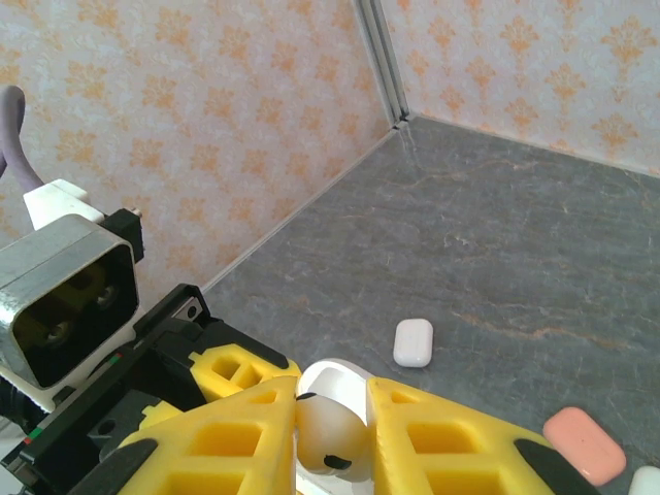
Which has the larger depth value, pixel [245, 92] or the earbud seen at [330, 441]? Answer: Pixel [245, 92]
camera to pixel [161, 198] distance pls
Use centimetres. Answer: Around 67.1cm
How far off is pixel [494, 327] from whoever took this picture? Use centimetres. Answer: Around 46.6cm
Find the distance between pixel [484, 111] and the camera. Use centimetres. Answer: Around 71.1cm
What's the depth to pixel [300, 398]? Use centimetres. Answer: Around 9.1cm
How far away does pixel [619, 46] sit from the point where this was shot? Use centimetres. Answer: Around 48.1cm
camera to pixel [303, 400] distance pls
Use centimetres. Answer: Around 9.1cm
